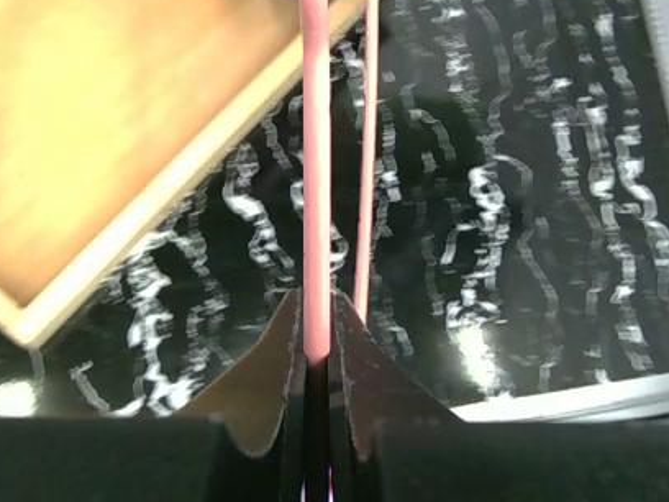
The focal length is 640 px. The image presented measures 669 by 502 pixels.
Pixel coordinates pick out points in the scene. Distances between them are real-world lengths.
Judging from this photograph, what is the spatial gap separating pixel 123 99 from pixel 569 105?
0.417 metres

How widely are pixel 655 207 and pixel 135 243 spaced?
489 mm

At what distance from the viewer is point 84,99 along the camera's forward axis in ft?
1.571

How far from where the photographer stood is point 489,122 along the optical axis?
589 mm

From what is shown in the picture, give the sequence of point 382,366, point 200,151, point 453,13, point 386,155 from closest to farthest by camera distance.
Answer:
point 382,366 → point 200,151 → point 386,155 → point 453,13

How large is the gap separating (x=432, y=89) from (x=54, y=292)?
14.30 inches

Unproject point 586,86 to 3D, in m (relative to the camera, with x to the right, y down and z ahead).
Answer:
(0.253, -0.166, 0.633)

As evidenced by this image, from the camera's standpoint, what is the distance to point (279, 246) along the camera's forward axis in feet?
1.658

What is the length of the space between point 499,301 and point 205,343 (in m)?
0.251

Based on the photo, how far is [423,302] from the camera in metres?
0.532

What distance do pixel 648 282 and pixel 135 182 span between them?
47.1 centimetres

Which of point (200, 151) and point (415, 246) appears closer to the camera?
point (200, 151)

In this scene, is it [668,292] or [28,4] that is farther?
[668,292]

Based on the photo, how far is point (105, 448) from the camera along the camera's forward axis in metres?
0.040

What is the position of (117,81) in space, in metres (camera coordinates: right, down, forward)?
(-0.169, -0.132, 0.489)

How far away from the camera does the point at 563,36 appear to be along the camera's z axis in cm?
63.9

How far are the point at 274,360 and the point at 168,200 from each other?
0.346 meters

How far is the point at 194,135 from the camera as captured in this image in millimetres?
497

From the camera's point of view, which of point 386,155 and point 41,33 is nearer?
point 41,33

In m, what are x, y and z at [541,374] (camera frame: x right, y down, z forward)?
(0.177, 0.105, 0.550)

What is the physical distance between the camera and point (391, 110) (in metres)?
0.561

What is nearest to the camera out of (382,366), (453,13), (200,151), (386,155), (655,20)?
(382,366)

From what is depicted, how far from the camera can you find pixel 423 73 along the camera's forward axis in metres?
0.580
